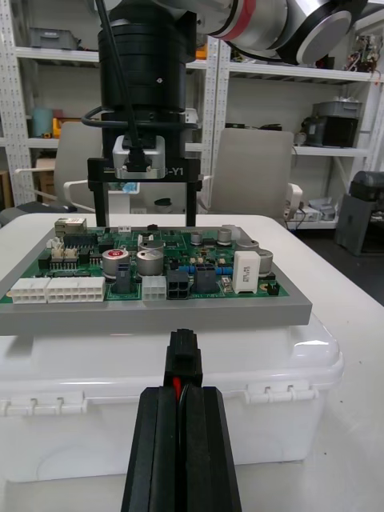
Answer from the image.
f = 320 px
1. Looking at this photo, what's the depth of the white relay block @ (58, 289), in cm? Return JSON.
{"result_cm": 17.6}
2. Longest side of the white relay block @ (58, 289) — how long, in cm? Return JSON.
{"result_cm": 3.2}
